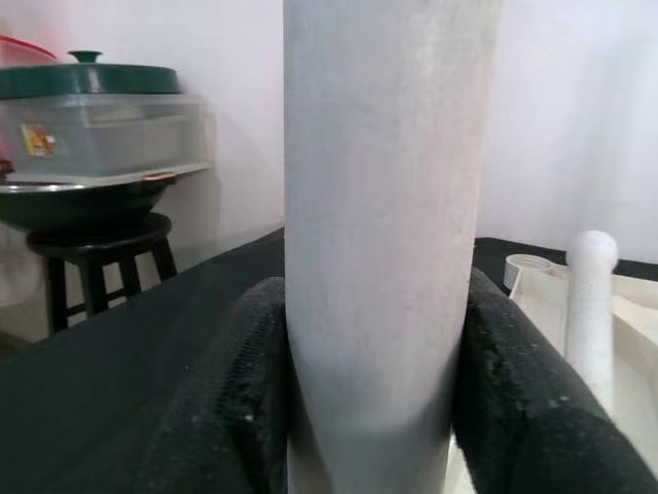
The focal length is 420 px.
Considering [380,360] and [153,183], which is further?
[153,183]

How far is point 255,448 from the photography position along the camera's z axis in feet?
0.193

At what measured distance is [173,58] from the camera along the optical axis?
846mm

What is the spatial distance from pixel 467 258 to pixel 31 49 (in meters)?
1.198

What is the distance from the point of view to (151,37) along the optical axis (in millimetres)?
848

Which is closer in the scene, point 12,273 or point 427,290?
point 427,290

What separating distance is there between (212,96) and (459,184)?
86.8 cm

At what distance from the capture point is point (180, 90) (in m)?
0.862

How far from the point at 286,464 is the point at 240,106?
82.3 cm

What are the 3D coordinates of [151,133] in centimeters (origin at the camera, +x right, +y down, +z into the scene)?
(-33.4, -20.5, 78.2)

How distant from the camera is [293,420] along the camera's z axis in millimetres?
75

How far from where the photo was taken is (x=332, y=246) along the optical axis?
0.062 metres

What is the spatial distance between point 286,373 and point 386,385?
0.018 m

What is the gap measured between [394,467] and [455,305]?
0.030m

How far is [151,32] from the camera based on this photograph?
0.845 m

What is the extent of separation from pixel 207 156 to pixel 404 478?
88.6 cm

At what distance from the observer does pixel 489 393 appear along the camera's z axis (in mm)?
62

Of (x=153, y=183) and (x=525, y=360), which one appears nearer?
(x=525, y=360)

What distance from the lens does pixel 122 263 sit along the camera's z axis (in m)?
0.828

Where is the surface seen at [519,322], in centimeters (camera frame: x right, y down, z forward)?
(3.1, 1.3, 6.8)

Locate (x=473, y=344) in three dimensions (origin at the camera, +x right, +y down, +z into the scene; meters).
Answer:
(0.024, 0.017, 0.068)
